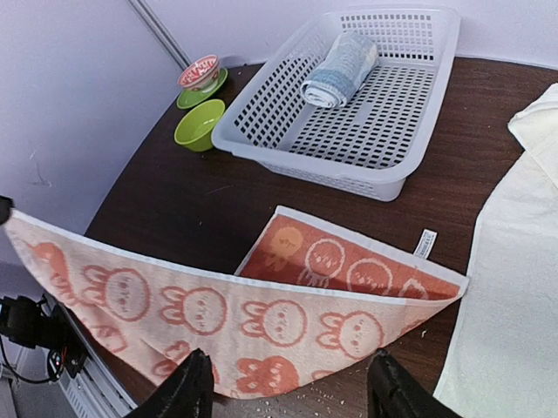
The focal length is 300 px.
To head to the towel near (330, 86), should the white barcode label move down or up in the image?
up
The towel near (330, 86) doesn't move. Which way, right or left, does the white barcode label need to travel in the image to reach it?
left
